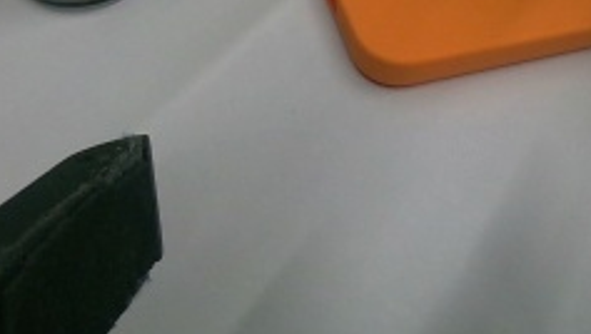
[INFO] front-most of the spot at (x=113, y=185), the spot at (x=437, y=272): The spot at (x=113, y=185).
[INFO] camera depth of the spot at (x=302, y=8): 18.3 centimetres.
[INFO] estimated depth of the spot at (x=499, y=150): 15.4 centimetres.
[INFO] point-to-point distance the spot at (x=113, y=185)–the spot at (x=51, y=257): 1.4 centimetres.
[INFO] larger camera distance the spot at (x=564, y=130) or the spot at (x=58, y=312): The spot at (x=564, y=130).
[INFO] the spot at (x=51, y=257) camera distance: 6.7 centimetres.
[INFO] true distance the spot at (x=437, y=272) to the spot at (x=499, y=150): 4.3 centimetres.
